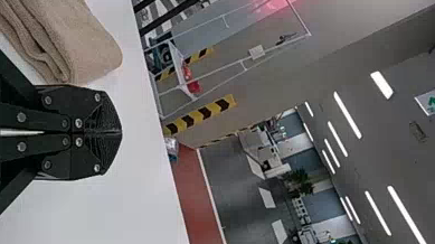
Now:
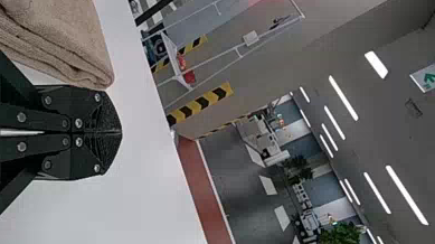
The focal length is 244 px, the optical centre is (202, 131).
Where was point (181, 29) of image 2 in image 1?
[189, 39]
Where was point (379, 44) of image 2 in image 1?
[385, 64]
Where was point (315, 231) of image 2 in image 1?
out of view
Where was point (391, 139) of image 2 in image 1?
[394, 159]
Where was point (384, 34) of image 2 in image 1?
[390, 55]
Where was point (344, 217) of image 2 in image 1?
[343, 236]
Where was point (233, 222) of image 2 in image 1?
[229, 234]
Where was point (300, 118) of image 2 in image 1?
[303, 131]
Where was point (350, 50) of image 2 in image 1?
[356, 69]
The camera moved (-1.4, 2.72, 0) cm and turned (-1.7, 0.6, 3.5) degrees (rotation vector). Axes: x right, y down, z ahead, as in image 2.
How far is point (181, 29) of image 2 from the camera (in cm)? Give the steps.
In image 1: (189, 39)
Lens distortion: small
Corrected for the turn = (189, 39) rotated by (1.7, -0.6, -3.5) degrees = (180, 32)
Parallax in y = 32 - 29 = 3 px, too small to triangulate
Depth ≈ 265.0 cm
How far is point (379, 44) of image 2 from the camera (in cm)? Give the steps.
In image 1: (385, 64)
Lens distortion: small
Corrected for the turn = (385, 64) rotated by (1.7, -0.6, -3.5) degrees = (378, 46)
Parallax in y = 46 - 44 = 2 px, too small to triangulate
Depth ≈ 244.4 cm
